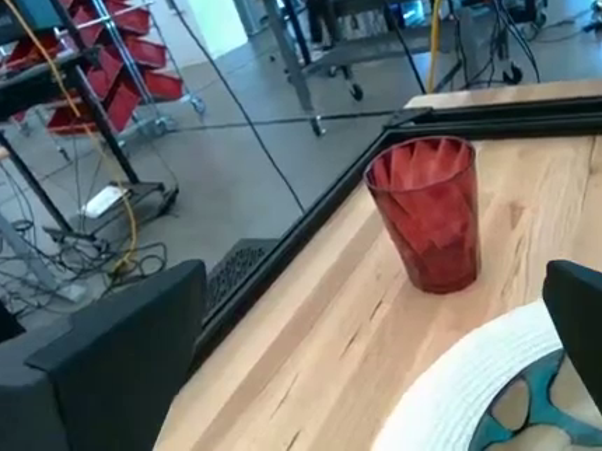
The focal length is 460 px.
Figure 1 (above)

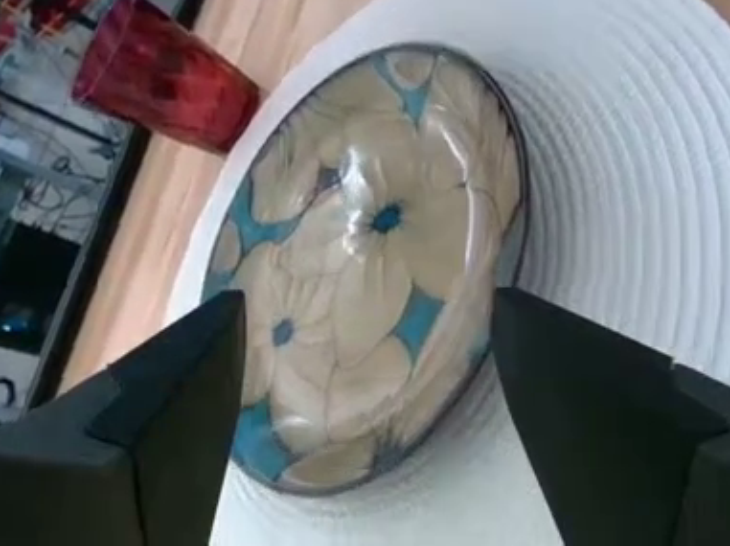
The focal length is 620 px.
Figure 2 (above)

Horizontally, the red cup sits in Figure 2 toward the left.
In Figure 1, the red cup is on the right.
